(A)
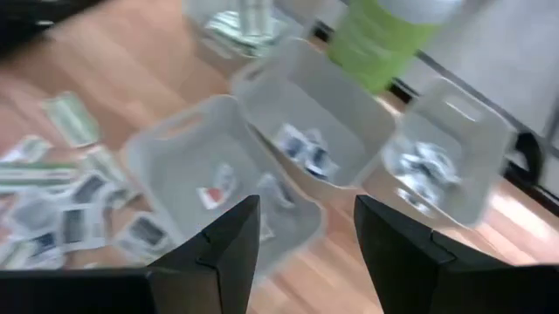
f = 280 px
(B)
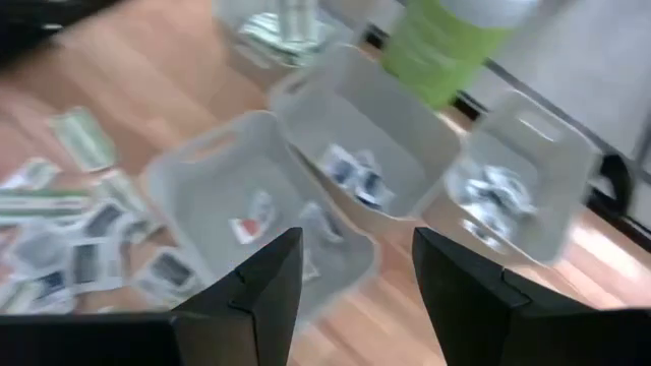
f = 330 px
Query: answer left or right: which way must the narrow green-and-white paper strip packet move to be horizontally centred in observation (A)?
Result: Right.
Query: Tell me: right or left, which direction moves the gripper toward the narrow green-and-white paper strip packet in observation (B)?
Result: Left.
